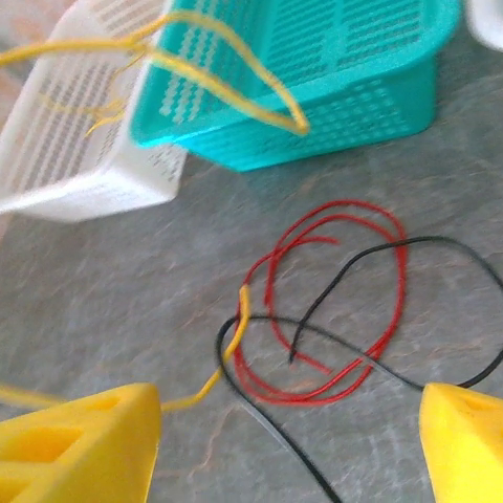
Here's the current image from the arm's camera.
From the lens, the teal basket at (x=369, y=63) is about 9.2 in away.
In the wrist camera view, aligning the jaws with the teal basket at (x=369, y=63) takes a move of 1.8 in to the right and 2.6 in up.
